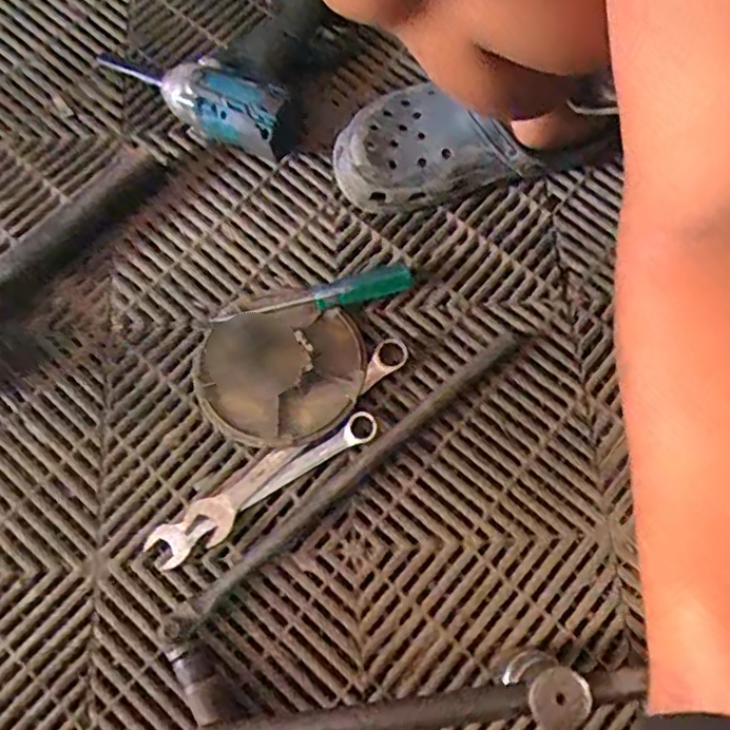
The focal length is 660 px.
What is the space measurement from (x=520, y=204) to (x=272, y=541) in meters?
0.372

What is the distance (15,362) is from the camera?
550 mm

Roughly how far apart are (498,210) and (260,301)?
0.235m

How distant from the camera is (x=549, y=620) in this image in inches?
19.86

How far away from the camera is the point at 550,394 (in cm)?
56.2

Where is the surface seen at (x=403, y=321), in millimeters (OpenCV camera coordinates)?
(34, -38, 582)

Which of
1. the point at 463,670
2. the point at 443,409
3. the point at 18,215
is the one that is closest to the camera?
the point at 463,670

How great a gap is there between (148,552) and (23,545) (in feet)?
0.319

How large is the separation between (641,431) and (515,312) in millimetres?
291

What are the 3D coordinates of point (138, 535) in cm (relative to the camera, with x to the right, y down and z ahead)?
(-17.8, 13.4, 52.2)

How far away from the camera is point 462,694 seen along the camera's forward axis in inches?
16.22

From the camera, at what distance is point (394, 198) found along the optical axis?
58.6cm

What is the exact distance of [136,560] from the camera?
20.35 inches

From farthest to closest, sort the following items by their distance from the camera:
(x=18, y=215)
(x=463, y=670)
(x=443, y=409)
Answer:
(x=18, y=215), (x=443, y=409), (x=463, y=670)

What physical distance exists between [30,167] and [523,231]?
1.511 ft

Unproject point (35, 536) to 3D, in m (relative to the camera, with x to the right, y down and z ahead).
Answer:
(-0.258, 0.134, 0.520)

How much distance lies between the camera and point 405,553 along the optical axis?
520 millimetres

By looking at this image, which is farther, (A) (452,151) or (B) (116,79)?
(B) (116,79)

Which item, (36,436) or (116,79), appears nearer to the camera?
(36,436)

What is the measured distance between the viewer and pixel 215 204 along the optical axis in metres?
0.617

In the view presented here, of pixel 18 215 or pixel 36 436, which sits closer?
pixel 36 436

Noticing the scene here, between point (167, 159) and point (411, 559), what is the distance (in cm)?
43.9

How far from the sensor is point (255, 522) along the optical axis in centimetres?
52.7
